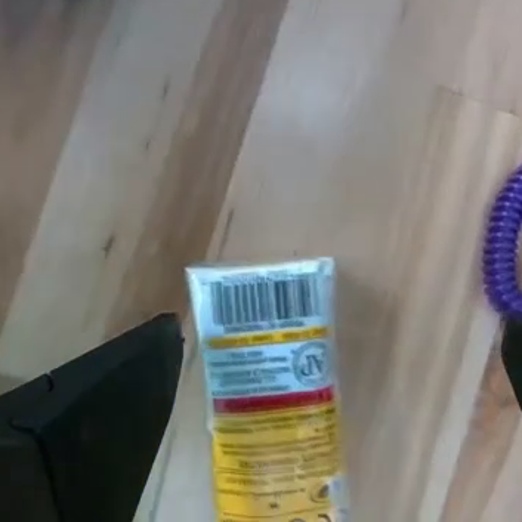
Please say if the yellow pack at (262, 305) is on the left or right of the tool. Left
